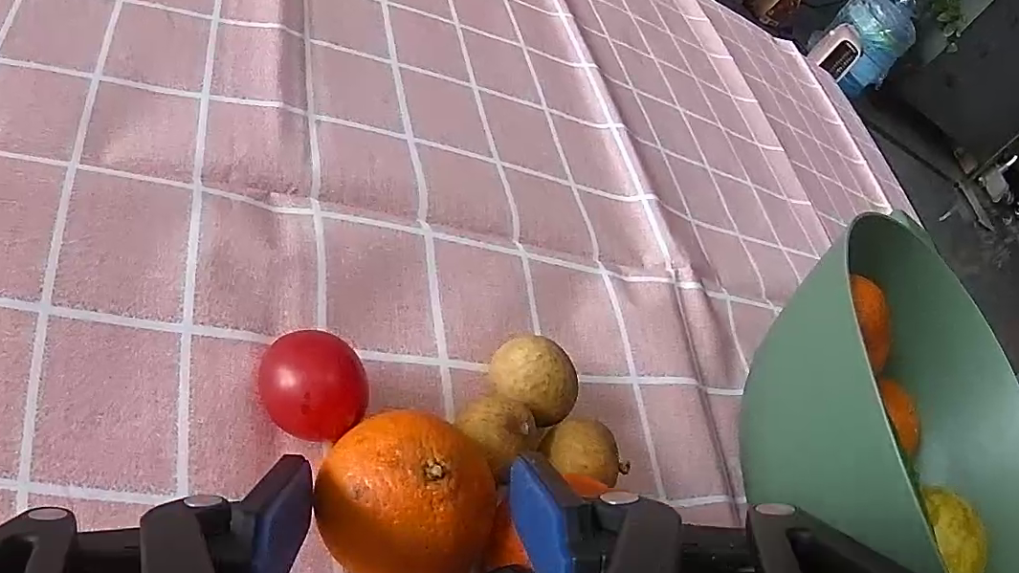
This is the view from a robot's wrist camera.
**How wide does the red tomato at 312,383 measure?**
around 2.8 cm

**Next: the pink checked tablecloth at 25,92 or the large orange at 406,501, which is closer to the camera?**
the large orange

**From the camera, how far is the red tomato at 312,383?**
around 16.8 cm

